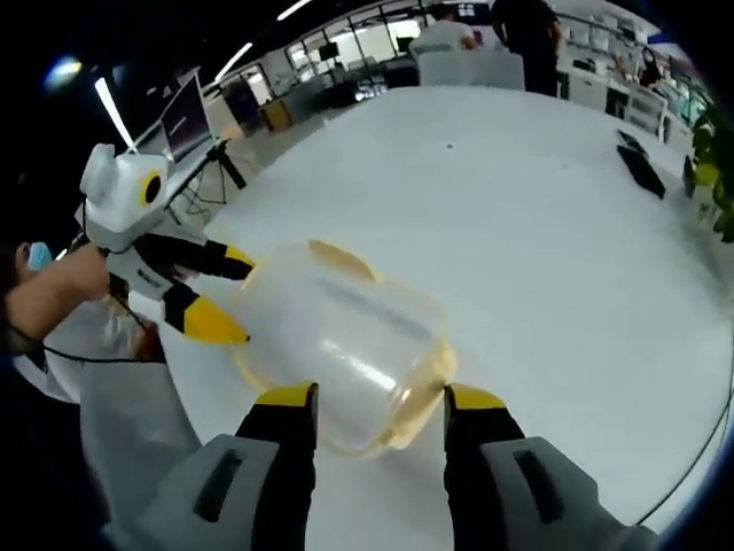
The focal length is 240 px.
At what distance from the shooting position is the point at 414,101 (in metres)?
0.606

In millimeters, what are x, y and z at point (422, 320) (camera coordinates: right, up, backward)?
(35, -33, -187)

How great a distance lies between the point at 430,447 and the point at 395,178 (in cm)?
34.4

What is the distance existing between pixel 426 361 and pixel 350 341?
0.063 m

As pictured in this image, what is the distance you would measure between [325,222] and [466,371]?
0.264 meters

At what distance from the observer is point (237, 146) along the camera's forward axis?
4120 millimetres

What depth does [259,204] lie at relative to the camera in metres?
0.447

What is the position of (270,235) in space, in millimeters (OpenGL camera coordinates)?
(-173, 69, -361)

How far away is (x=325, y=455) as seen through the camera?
6.36 inches

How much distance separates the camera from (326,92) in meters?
3.845

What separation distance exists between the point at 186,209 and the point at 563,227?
3.738ft

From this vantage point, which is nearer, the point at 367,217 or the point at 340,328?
the point at 340,328

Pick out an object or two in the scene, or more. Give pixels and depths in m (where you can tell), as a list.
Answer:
- container (344, 339): 0.193 m
- monitor (184, 109)

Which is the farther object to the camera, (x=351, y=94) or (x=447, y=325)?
(x=351, y=94)

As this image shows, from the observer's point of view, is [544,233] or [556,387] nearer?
[556,387]

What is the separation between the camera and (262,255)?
1.102 ft

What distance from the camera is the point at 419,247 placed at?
0.844ft

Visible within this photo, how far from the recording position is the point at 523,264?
0.208 metres
